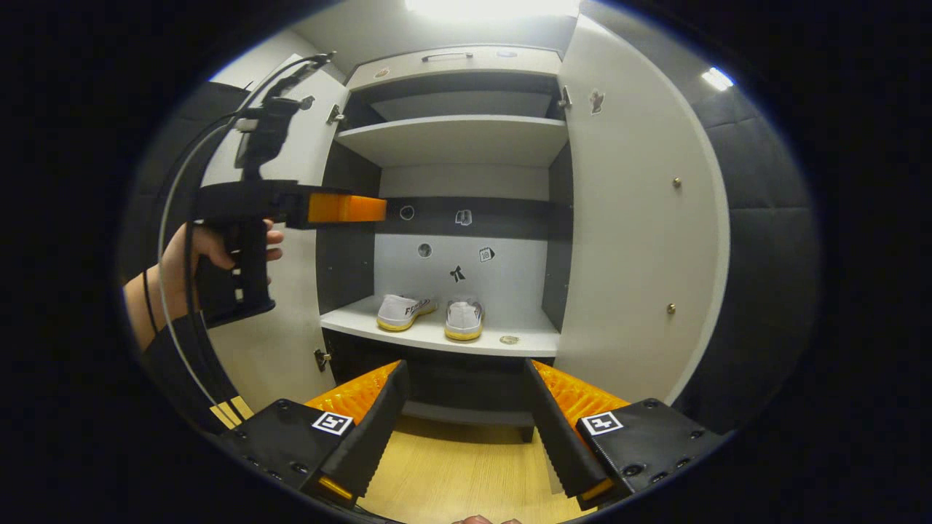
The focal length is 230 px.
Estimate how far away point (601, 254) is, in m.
0.238
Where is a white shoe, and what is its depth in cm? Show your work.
Pixel: (464, 310)
Endpoints: (447, 317), (483, 321)
Apparent size = √((483 - 447)² + (321 - 317)²) = 36 px
Real size ≈ 6.0 cm
Distance = focal length × real size / apparent size = 230 × 6.0 / 36 = 38.3 cm
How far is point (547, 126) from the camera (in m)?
0.339
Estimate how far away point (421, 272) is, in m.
0.635
